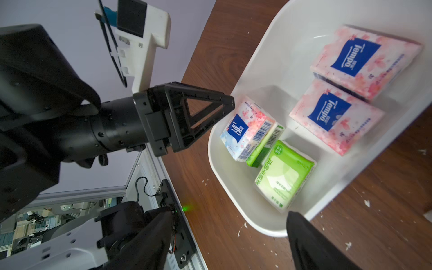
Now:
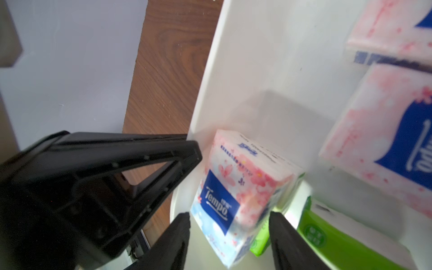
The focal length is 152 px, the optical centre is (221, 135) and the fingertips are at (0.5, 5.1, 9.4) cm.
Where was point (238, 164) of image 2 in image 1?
[252, 109]
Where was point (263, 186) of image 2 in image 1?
[260, 118]
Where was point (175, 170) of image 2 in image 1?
[221, 109]
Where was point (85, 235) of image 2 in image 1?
[179, 126]
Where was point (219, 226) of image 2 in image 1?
[236, 138]
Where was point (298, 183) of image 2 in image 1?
[278, 130]
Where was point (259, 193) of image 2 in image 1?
[258, 121]
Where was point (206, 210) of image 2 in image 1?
[230, 133]
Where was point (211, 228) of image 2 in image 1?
[231, 141]
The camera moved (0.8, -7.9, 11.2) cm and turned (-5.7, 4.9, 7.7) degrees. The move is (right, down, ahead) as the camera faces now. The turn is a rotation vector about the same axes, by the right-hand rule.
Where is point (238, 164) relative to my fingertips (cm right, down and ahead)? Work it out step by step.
Same point in image 1: (252, 109)
Lens distortion: small, but non-square pixels can throw off triangulation
Depth ≈ 9.2 cm
Right of the camera ≈ 1.0 cm
Down from the camera ≈ 1.6 cm
Offset = (right, down, depth) − fingertips = (1.0, 1.6, 9.2) − (0.5, 5.1, 9.4) = (0.5, -3.5, -0.2) cm
Between the fingers? no
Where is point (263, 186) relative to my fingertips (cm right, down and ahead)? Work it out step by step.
Same point in image 1: (260, 118)
Lens distortion: small, but non-square pixels can throw off triangulation
Depth ≈ 8.4 cm
Right of the camera ≈ 2.3 cm
Down from the camera ≈ 2.6 cm
Offset = (right, down, depth) − fingertips = (2.3, 2.6, 8.4) − (0.5, 5.1, 9.4) = (1.8, -2.5, -1.0) cm
Between the fingers? no
